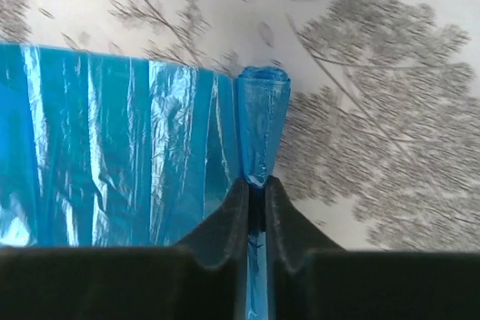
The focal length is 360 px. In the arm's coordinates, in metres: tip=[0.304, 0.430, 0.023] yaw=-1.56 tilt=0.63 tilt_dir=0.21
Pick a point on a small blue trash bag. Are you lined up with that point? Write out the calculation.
Small blue trash bag: pixel (103, 150)
Where the gripper would land if it went straight down: (260, 182)
Gap right in the image ≈ -0.068 m
Gap up in the image ≈ 0.014 m
Image right, in the arm's axes = (cos(yaw), sin(yaw)) = (cos(-1.56), sin(-1.56)) = (0.011, -1.000)
Image up, in the arm's axes = (-sin(yaw), cos(yaw)) = (1.000, 0.011)
Move = gap right × image right + gap up × image up = -0.068 × (0.011, -1.000) + 0.014 × (1.000, 0.011) = (0.013, 0.068) m
New position = tip + move = (0.304, 0.430) + (0.013, 0.068) = (0.317, 0.498) m
Length of the move = √(0.013² + 0.068²) = 0.069 m
Lined up (within 0.02 m)? 0.069 ≥ 0.02, so no
